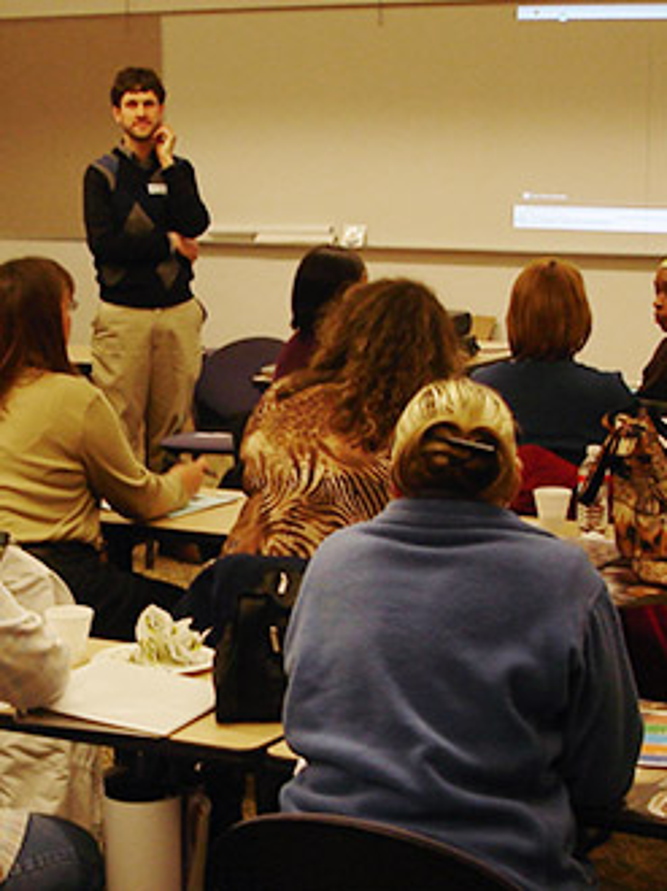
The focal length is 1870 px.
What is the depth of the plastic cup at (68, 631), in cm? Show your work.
Opposite edges: (74, 603), (74, 667)
Real size ≈ 10.6 cm
Size in pixels = 667 - 603 = 64 px
Distance from the camera = focal length × real size / size in pixels = 1870 × 10.6 / 64 = 309.7 cm
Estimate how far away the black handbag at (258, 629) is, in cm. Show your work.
Opposite edges: (263, 557), (252, 723)
Real size ≈ 25.9 cm
Size in pixels = √((263 - 252)² + (723 - 557)²) = 166 px
Distance from the camera = focal length × real size / size in pixels = 1870 × 25.9 / 166 = 291.8 cm
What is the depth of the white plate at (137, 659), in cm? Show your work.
Opposite edges: (91, 654), (212, 662)
Real size ≈ 21.1 cm
Size in pixels = √((212 - 91)² + (662 - 654)²) = 121 px
Distance from the camera = focal length × real size / size in pixels = 1870 × 21.1 / 121 = 326.1 cm
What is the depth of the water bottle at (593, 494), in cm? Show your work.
Opposite edges: (592, 446), (590, 533)
Real size ≈ 19.0 cm
Size in pixels = √((592 - 590)² + (533 - 446)²) = 87 px
Distance from the camera = focal length × real size / size in pixels = 1870 × 19.0 / 87 = 408.4 cm
